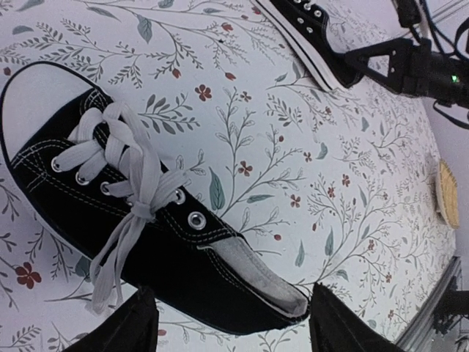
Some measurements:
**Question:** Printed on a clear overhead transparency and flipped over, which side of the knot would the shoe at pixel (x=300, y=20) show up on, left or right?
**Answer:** left

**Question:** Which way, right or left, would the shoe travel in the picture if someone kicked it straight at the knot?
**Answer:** left

